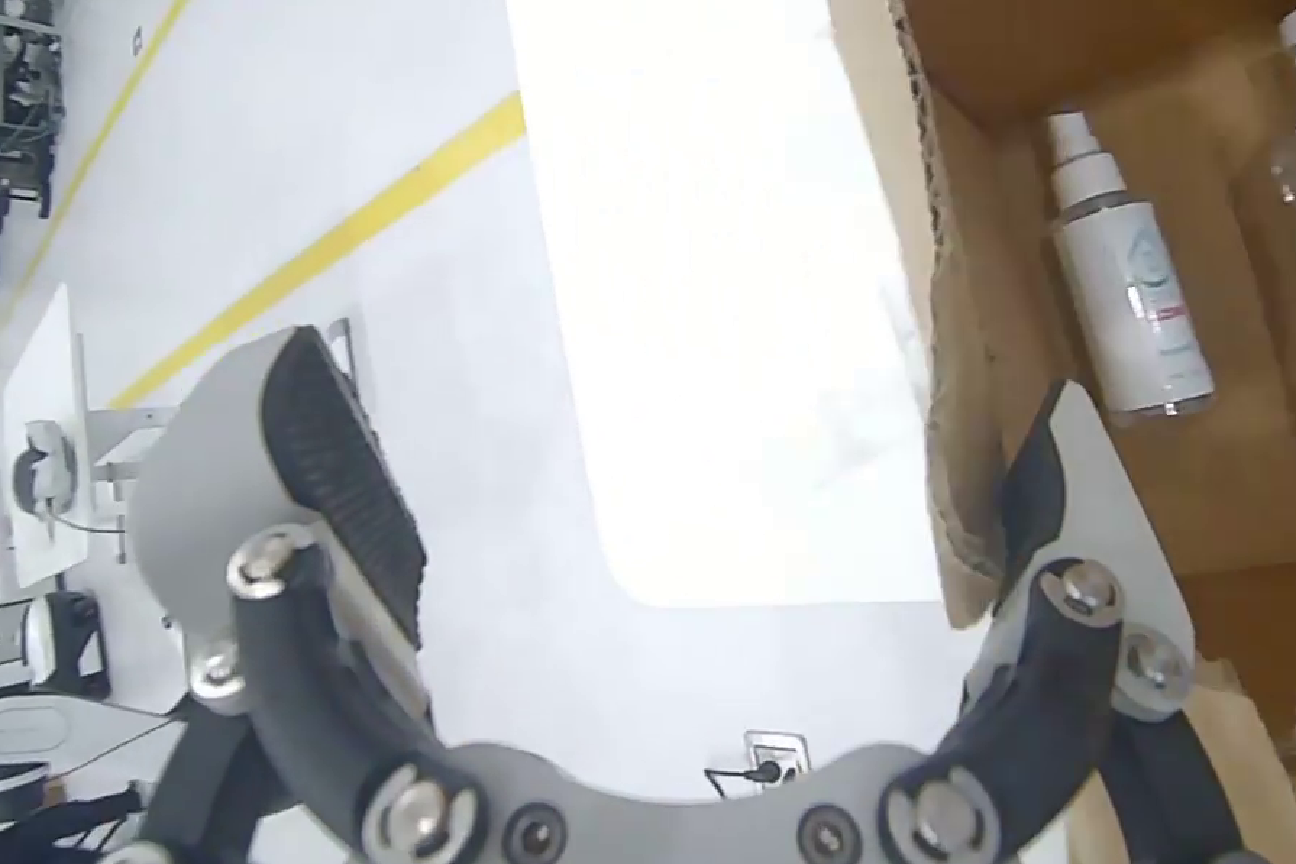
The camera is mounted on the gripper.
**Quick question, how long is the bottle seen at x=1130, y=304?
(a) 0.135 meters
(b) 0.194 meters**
a

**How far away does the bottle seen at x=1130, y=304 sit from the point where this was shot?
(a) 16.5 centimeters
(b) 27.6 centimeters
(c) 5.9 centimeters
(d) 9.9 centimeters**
b

